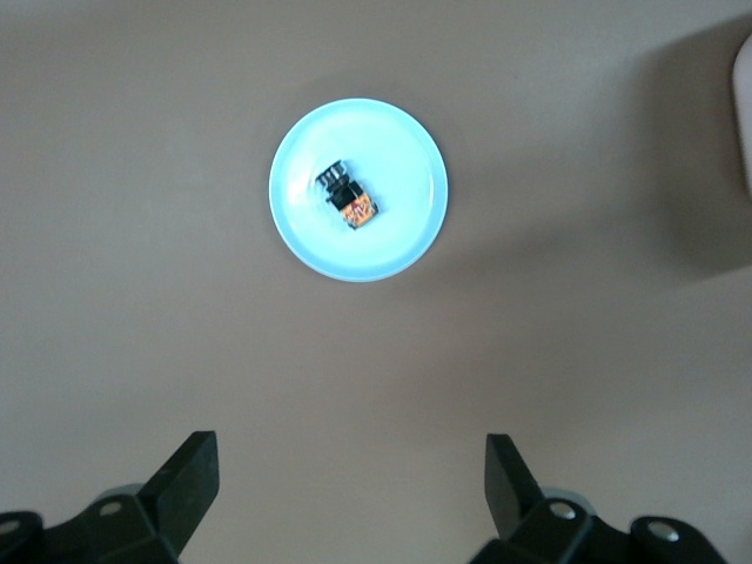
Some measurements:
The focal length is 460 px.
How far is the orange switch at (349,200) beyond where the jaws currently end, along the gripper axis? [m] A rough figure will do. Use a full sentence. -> To be level with the orange switch at (349,200), the gripper must still advance 0.31 m.
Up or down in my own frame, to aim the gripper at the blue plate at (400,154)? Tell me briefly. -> The gripper should go up.
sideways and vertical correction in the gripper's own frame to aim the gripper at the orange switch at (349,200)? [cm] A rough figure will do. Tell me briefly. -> Go 2 cm left and 12 cm up.
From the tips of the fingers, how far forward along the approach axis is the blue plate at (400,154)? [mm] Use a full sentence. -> Only counting the approach direction, the blue plate at (400,154) is forward of the fingertip plane by 328 mm.
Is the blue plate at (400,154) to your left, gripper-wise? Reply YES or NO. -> NO
